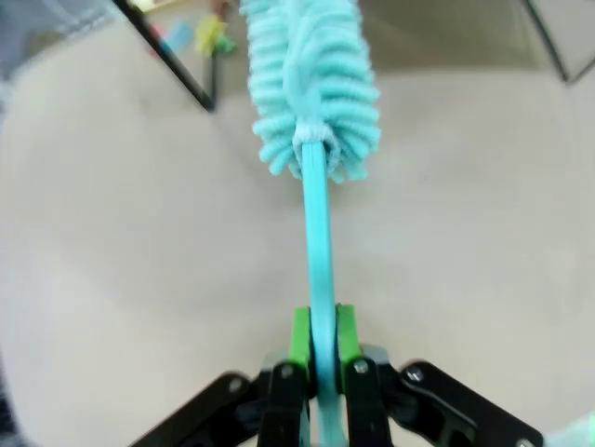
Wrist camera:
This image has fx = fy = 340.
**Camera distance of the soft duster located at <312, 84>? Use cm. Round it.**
From the viewpoint of this photo, the soft duster located at <312, 84> is 13 centimeters away.

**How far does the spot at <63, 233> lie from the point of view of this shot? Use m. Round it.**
Along the camera's viewing axis, the spot at <63, 233> is 0.33 meters out.

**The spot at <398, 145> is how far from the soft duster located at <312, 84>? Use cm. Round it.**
Taking depth into account, the soft duster located at <312, 84> and the spot at <398, 145> are 18 centimeters apart.

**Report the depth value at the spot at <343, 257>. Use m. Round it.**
The distance between the lens and the spot at <343, 257> is 0.29 meters.

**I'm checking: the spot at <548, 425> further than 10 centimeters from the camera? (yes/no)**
yes

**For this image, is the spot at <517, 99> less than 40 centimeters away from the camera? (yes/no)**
yes

